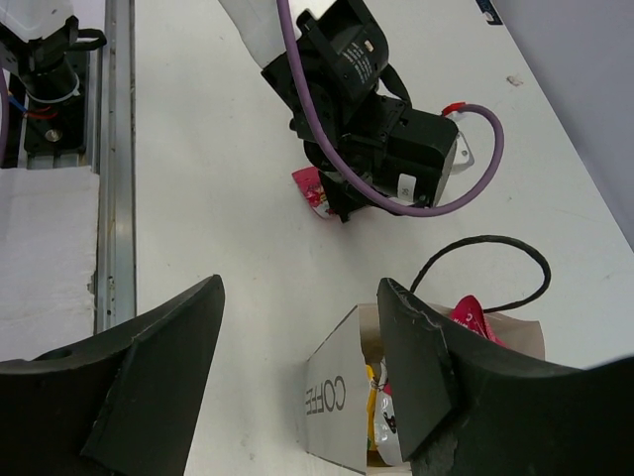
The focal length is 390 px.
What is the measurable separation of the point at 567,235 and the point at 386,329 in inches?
22.11

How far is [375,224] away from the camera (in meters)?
0.53

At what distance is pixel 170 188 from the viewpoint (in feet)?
1.65

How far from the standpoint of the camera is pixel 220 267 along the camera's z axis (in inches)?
18.47

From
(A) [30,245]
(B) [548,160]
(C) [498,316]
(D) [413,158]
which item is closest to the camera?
(C) [498,316]

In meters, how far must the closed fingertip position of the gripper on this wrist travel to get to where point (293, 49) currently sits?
0.17

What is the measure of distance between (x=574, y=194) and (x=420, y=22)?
1.395ft

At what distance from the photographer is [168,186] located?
50.4cm

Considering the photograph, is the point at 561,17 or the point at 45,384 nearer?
the point at 45,384

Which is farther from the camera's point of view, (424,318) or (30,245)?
(30,245)

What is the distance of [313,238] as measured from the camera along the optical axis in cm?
50.5

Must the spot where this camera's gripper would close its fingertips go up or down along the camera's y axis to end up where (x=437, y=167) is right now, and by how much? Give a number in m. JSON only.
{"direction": "up", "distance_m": 0.074}

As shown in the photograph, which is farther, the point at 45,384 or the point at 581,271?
the point at 581,271

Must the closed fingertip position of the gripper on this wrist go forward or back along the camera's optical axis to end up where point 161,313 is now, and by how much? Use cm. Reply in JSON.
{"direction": "back", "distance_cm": 4.6}

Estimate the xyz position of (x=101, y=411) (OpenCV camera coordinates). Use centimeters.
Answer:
(-3.7, 2.9, 6.6)

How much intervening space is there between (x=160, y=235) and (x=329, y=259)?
210mm

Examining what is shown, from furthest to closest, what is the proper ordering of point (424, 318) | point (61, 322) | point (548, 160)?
point (548, 160) → point (61, 322) → point (424, 318)

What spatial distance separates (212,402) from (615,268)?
58.5 centimetres

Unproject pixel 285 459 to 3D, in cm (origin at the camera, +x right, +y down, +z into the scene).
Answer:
(-3.2, 22.0, 39.3)

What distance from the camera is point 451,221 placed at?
1.809 feet

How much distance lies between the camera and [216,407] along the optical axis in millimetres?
403

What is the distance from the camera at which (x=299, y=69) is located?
25.0 centimetres

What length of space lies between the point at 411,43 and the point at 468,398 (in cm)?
76.7

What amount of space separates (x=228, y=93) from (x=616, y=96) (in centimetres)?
59.8

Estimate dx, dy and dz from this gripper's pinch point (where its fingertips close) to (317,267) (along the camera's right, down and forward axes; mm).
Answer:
(6, 13, 340)

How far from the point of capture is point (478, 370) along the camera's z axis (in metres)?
0.06

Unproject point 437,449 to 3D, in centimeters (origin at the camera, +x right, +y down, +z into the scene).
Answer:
(2.5, 4.3, 8.1)
